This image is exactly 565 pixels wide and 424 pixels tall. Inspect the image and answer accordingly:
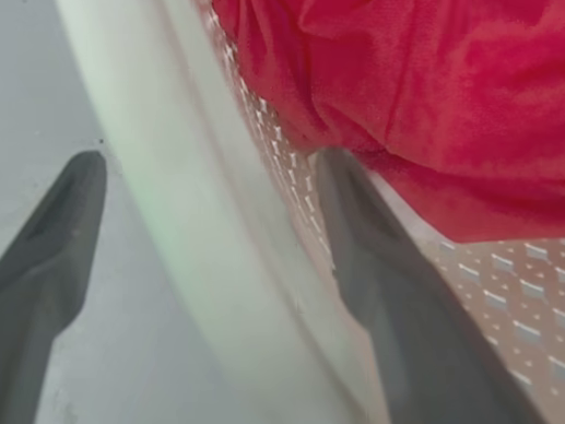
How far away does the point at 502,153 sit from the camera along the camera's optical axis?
175 millimetres

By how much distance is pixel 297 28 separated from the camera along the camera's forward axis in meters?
0.184

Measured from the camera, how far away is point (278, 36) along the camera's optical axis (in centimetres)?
18.6

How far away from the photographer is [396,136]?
17.4 centimetres

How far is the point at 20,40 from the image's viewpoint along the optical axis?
0.219 m

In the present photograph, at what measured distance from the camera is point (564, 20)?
162 mm

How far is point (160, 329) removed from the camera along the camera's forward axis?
25.8 cm

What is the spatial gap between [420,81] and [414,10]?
0.022m

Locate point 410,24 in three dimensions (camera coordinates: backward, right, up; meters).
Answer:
(-0.167, 0.040, 0.059)

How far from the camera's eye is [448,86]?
16.7 centimetres

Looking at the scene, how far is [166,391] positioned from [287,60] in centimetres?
17.2

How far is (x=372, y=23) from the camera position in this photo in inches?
6.71

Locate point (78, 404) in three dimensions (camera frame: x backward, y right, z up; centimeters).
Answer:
(-26.6, -9.9, -9.3)

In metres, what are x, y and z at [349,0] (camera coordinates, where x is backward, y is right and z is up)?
(-0.174, 0.022, 0.070)
